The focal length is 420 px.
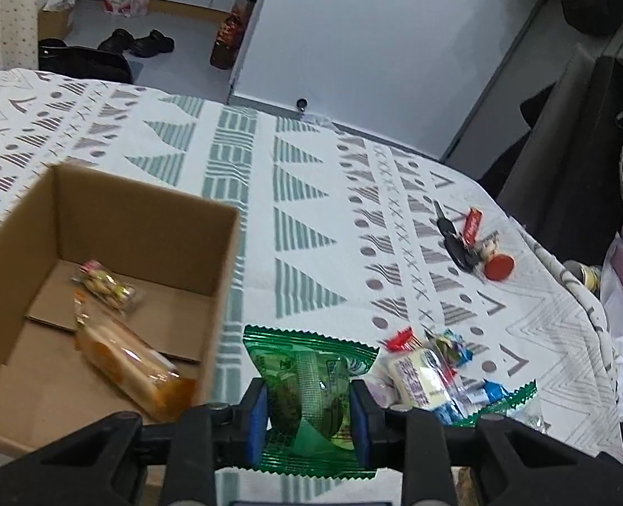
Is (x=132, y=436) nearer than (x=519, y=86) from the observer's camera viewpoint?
Yes

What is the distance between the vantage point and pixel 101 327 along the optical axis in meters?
0.231

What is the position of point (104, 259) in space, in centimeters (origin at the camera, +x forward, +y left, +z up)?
(30.5, 16.4, -0.2)

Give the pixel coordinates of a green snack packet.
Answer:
[309,386]

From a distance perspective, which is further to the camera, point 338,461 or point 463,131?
point 463,131

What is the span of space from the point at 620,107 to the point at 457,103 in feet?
3.245

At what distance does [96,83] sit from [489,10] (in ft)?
4.398

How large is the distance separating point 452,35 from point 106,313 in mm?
1498

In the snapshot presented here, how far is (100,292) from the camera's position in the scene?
282mm

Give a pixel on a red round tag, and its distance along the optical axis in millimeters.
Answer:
[499, 267], 496 millimeters

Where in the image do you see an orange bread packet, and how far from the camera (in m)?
[129,364], 0.222 m

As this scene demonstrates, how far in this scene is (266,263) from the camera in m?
0.391

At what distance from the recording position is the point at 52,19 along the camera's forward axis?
1394 mm

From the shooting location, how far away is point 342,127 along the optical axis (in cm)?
156.9

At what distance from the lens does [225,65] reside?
171.5cm

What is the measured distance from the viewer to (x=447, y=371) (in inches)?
13.43

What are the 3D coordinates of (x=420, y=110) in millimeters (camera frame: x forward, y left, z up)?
(1537, -422, 563)

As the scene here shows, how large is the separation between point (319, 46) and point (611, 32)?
97.1 centimetres

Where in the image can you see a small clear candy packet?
(109, 288)

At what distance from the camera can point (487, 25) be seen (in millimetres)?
1278

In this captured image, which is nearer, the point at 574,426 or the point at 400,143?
the point at 574,426
